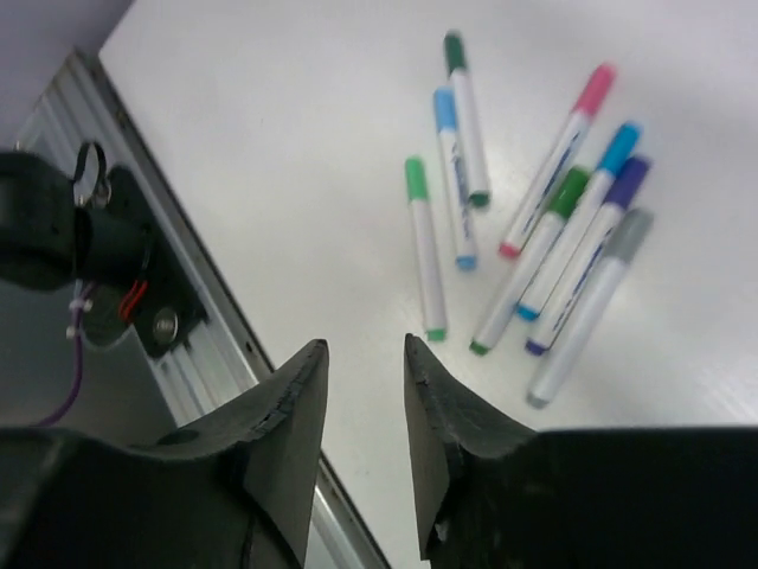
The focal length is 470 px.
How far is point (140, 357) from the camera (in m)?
0.412
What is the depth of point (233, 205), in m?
0.389
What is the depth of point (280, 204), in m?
0.366
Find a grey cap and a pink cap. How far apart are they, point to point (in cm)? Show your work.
Grey cap: at (628, 237), depth ≈ 25.1 cm
Pink cap: at (590, 100), depth ≈ 26.5 cm
Gap in the image plane ≈ 8.1 cm
Depth gap = 26.5 - 25.1 = 1.4 cm
Total distance = √(gap in the image plane² + depth gap²) = √(8.1² + 1.4²) = 8.2 cm
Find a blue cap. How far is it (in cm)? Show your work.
Position in the image: (620, 148)
Edges: (607, 170), (635, 123)
Span in the image = √((635 - 607)² + (170 - 123)²) = 55 px
Actual span ≈ 3.0 cm
Depth = focal length · actual span / span in the image = 470 · 3.0 / 55 = 25.6 cm
